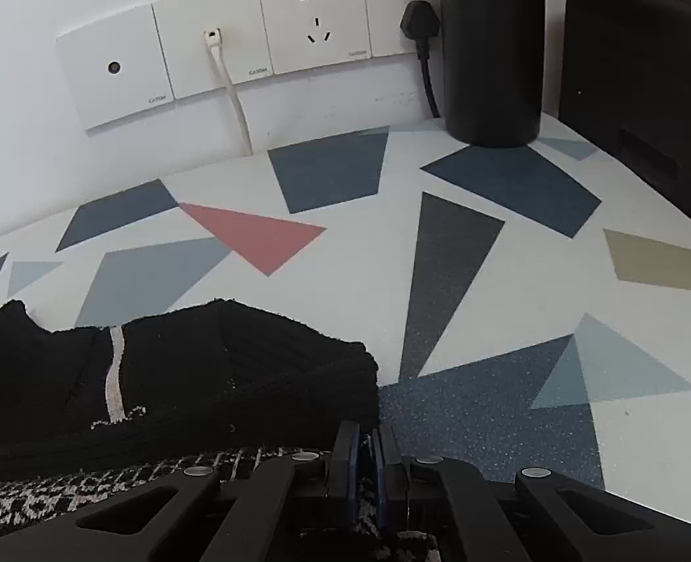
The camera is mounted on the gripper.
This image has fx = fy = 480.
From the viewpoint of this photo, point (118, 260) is 314 mm away.
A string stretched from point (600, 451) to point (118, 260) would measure 308 mm.
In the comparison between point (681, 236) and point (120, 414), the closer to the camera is point (120, 414).
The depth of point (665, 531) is 56 mm.
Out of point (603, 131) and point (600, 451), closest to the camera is point (600, 451).
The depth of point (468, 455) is 174 mm.
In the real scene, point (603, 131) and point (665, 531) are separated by 396 mm, point to point.
